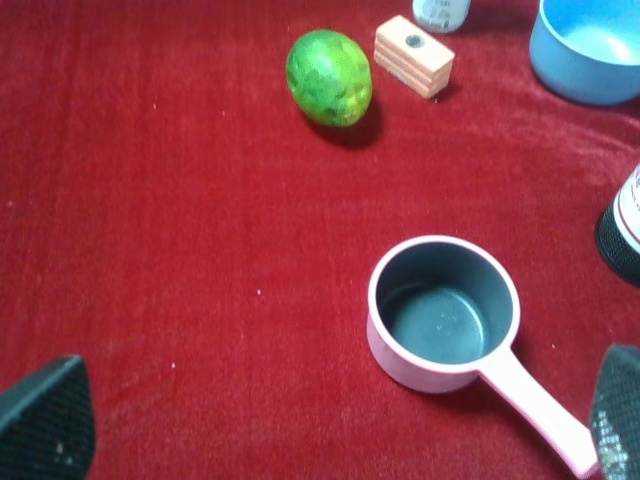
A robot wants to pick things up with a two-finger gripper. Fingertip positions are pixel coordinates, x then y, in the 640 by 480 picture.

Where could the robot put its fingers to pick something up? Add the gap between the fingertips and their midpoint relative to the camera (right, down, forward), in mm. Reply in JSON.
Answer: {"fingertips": [[271, 83], [383, 89]], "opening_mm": 87, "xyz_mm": [1, -122, 470]}

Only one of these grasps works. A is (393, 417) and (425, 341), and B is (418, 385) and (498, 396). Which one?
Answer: A

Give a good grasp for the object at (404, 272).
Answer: [[460, 325], [537, 335]]

